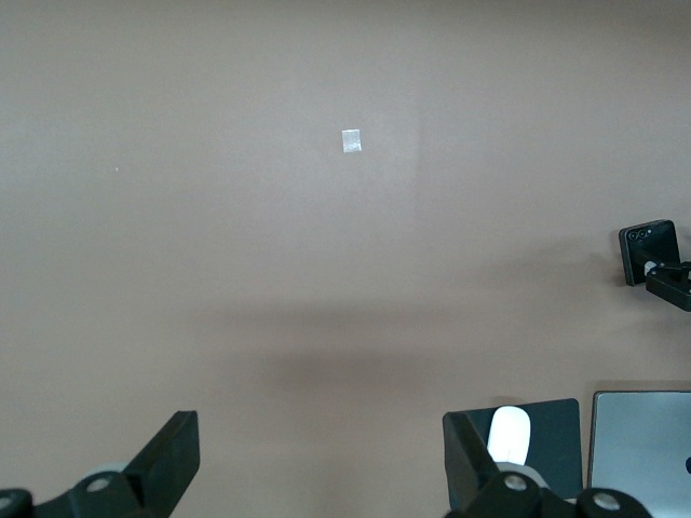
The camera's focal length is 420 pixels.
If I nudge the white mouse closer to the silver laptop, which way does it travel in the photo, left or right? Right.
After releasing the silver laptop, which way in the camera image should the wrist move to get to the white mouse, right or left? Left.
